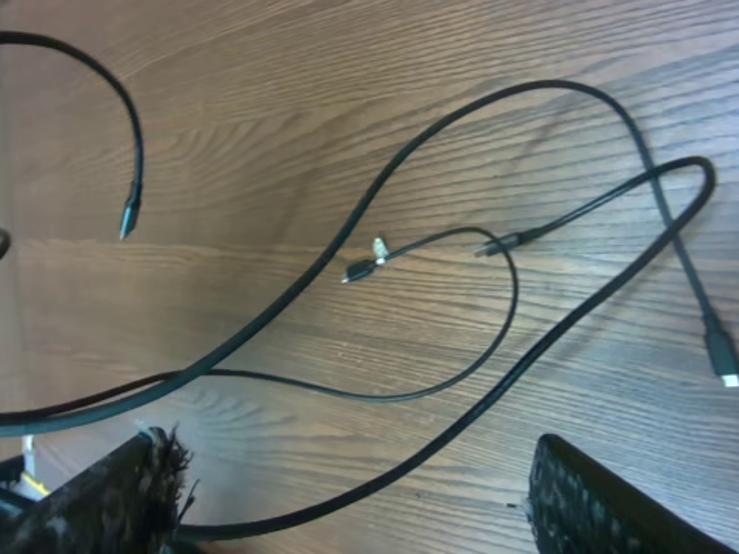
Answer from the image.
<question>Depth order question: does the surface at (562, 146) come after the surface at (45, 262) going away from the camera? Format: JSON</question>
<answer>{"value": false}</answer>
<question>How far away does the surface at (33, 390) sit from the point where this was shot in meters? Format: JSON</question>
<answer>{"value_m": 0.850}</answer>
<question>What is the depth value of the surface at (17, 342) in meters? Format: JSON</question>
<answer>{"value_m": 0.862}</answer>
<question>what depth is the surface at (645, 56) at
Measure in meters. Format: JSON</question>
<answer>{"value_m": 0.290}</answer>
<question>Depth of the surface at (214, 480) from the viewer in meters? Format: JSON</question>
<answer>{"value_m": 0.568}</answer>
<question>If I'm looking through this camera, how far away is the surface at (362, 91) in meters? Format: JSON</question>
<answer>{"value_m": 0.405}</answer>
